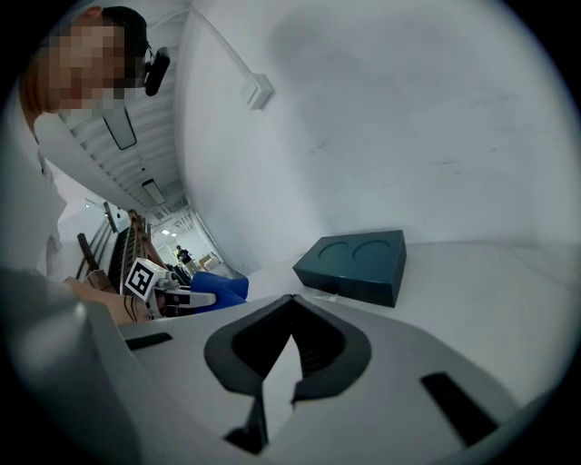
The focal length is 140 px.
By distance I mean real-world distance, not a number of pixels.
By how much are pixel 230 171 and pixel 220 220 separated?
3.036ft

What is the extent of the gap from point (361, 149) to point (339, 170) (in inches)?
3.00

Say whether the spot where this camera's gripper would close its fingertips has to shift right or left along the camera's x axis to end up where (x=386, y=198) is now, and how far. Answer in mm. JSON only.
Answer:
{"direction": "right", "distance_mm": 223}

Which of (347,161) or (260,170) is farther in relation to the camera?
(260,170)

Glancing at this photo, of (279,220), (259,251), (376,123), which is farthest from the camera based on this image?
(259,251)

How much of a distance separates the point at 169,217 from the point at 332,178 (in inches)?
191.41

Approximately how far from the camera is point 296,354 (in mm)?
195

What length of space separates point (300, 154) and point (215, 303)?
428 mm

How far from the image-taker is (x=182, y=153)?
1347 mm

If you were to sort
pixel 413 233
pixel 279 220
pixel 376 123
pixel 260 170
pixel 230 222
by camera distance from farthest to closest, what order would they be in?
pixel 230 222
pixel 279 220
pixel 260 170
pixel 413 233
pixel 376 123

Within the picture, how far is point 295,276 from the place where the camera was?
0.434 metres

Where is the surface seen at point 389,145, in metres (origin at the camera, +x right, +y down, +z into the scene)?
(0.197, -0.168, 0.215)

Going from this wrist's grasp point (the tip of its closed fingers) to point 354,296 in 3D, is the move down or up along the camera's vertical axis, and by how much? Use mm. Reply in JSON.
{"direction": "down", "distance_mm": 77}

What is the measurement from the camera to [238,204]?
34.31 inches

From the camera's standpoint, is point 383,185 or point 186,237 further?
point 186,237

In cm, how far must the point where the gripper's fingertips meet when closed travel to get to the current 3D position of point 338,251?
24.0

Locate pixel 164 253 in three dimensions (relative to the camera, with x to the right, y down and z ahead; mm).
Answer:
(-4090, 772, 3501)

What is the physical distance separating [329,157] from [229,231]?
137.3 cm

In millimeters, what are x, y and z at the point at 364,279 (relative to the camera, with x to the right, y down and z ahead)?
(118, 80, 201)

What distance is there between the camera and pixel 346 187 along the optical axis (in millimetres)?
331

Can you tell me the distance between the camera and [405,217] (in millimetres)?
262

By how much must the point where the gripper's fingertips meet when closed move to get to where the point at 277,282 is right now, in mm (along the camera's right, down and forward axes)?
(-41, 128, 346)

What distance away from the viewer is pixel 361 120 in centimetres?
22.3

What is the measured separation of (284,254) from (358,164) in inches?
23.70

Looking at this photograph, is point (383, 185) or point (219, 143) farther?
point (219, 143)

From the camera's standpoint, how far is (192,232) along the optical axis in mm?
3950

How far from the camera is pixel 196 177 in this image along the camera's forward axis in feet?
4.409
